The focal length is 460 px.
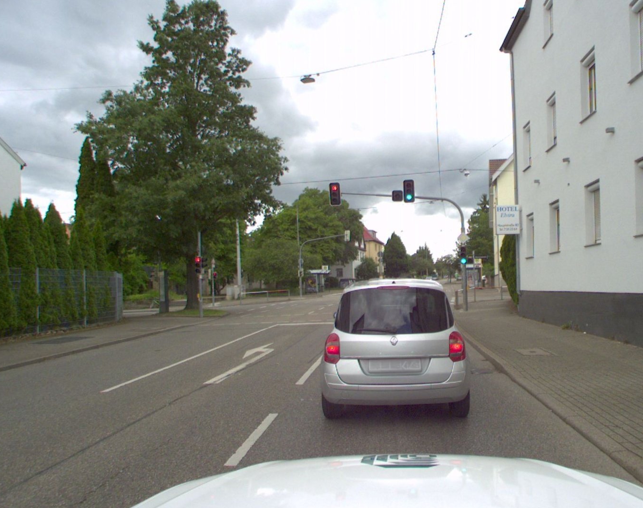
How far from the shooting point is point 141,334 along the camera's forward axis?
16270 mm

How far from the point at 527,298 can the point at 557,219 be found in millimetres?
3322

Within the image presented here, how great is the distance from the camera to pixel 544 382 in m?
5.96

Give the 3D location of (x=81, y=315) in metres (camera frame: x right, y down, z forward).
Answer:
(-8.49, 2.24, 18.25)

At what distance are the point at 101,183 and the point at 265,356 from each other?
21.0 meters

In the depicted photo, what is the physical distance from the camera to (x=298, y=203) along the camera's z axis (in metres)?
70.9

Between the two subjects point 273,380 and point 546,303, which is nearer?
point 273,380

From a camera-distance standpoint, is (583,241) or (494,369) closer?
(494,369)

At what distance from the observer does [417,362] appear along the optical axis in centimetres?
469

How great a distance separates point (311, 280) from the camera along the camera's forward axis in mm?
54329

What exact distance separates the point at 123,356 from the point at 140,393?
5.08m

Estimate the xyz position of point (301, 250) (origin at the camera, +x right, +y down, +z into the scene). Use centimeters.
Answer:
(-187, -28, 5400)

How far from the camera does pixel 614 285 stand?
8.80m

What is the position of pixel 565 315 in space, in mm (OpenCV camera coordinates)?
(6532, 1610, 11411)

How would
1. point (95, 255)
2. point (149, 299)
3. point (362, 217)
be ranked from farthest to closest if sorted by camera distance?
point (362, 217) → point (149, 299) → point (95, 255)

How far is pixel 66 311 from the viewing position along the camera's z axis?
17.5 m

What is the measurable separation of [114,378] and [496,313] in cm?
1346

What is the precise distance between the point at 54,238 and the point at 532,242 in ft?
53.6

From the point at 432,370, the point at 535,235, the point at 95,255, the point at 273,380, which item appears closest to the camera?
the point at 432,370

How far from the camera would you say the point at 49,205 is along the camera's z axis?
58.5 feet

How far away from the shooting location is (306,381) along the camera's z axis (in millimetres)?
7224

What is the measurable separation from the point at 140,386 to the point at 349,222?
62947mm

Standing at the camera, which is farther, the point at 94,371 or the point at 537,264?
the point at 537,264
